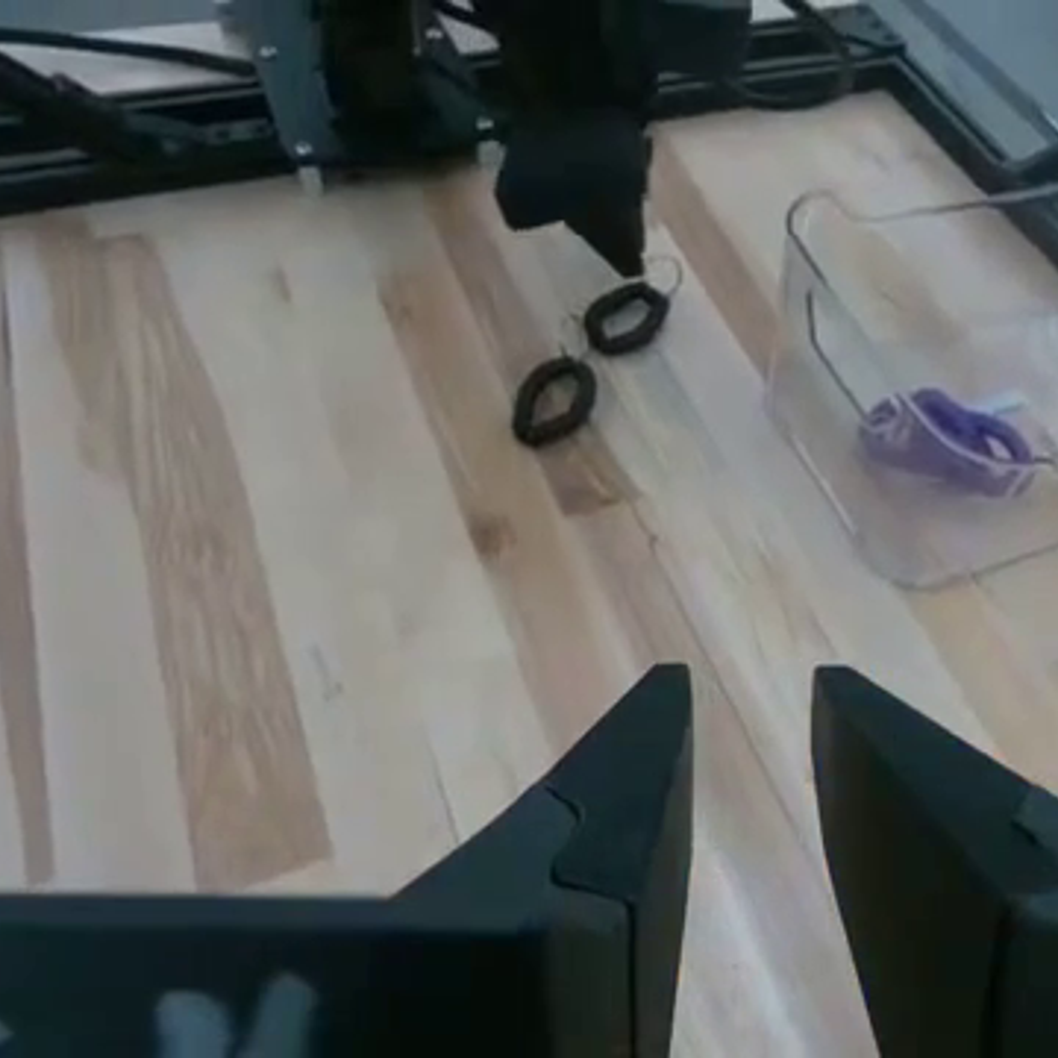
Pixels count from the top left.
Going left to right through the image, is the black spring keychain at 536,427 the first of the black spring keychain at 536,427 and the purple keychain at 936,439 you would count? Format: JSON -> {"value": "yes"}
Suppose the frame gets spun around a half turn. Would the purple keychain at 936,439 then be to the left or right of the black spring keychain at 536,427? Format: JSON -> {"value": "left"}
